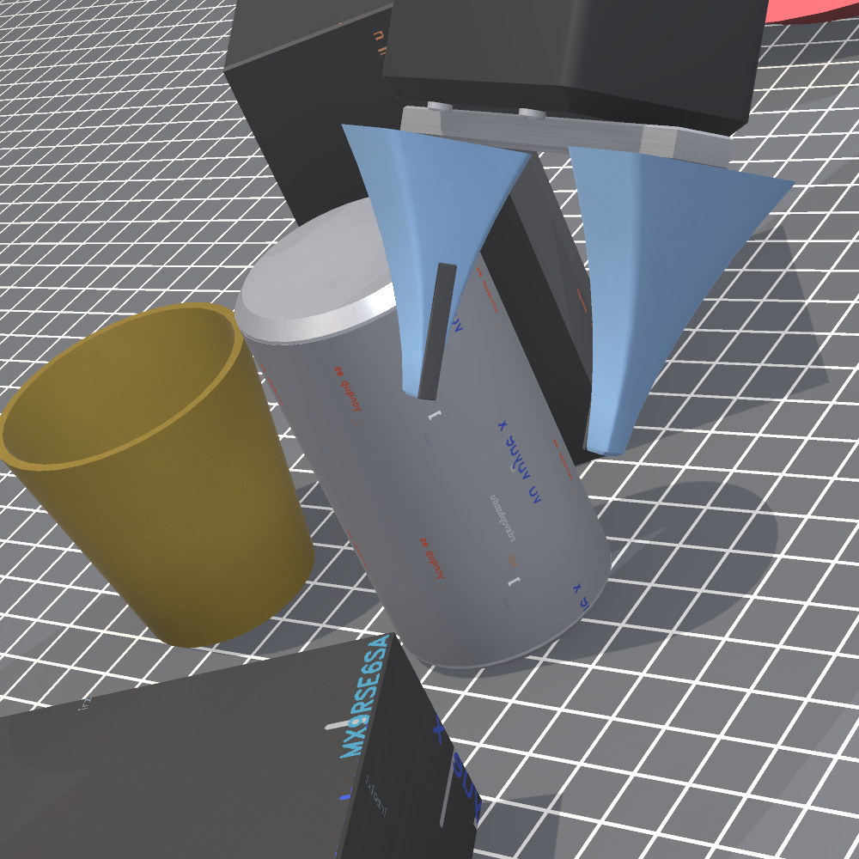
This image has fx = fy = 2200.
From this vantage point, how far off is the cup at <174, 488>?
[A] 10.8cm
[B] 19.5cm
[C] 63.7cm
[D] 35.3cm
[C] 63.7cm
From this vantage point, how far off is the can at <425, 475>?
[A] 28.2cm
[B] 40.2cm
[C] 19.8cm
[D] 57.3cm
[D] 57.3cm
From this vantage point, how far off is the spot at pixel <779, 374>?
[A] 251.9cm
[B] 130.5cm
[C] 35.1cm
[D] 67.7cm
[D] 67.7cm
